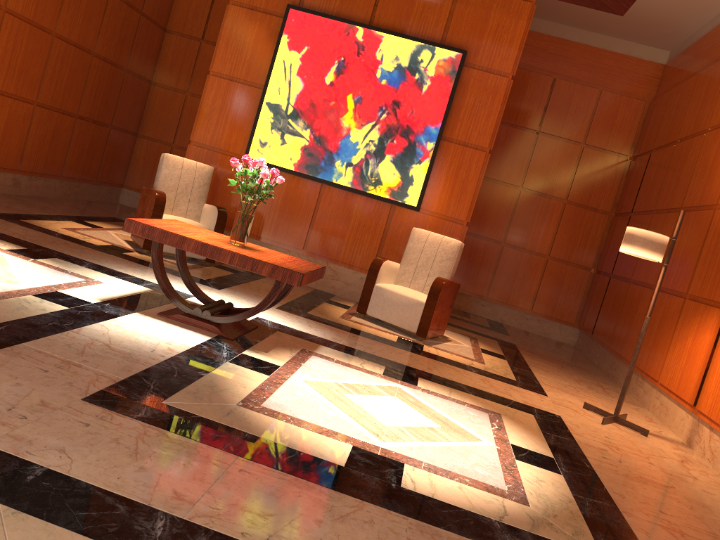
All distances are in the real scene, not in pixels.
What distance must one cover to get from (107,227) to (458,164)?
3.85 meters

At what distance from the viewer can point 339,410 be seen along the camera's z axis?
313 cm

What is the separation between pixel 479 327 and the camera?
7661mm

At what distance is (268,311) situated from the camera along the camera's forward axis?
4.95 meters

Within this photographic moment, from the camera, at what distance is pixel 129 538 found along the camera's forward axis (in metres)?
1.65

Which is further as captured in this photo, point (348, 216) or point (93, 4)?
point (93, 4)

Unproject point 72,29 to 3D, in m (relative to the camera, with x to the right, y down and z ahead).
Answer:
(-3.34, -2.50, 7.23)

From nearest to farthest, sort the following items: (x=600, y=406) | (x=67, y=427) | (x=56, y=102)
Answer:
(x=67, y=427), (x=600, y=406), (x=56, y=102)

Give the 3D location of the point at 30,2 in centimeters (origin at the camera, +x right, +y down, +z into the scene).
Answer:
(-343, -252, 648)

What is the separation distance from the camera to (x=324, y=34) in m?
6.66

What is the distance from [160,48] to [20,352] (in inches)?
297

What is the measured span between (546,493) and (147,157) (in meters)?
8.02

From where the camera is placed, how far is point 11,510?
162 cm

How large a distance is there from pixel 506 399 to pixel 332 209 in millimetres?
3091

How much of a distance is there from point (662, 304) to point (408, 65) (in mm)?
3454

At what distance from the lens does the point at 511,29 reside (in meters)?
6.47

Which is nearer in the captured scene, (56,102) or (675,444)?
(675,444)

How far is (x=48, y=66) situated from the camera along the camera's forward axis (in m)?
7.02

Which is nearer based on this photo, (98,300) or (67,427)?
(67,427)

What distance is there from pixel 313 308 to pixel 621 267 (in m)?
3.98

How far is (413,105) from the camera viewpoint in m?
6.55

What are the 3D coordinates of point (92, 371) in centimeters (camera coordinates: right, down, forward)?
(-116, 55, 269)

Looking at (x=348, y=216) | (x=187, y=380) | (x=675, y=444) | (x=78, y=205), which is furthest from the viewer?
(x=78, y=205)
